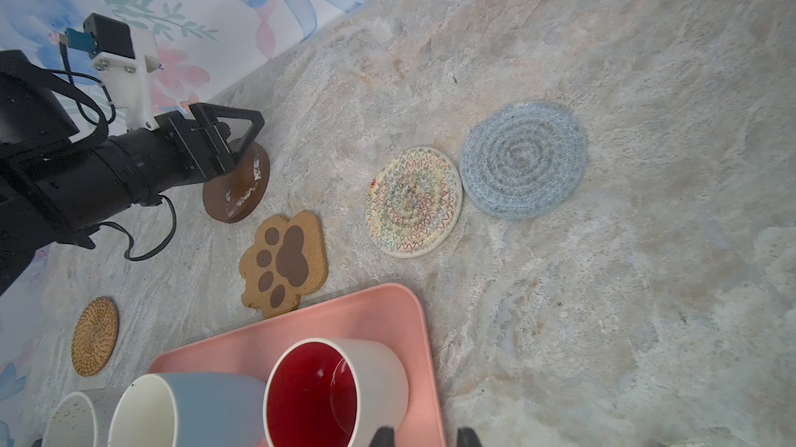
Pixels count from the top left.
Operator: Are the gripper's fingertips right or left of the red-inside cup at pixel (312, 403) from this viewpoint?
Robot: right
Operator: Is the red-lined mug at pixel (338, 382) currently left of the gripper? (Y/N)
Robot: Y
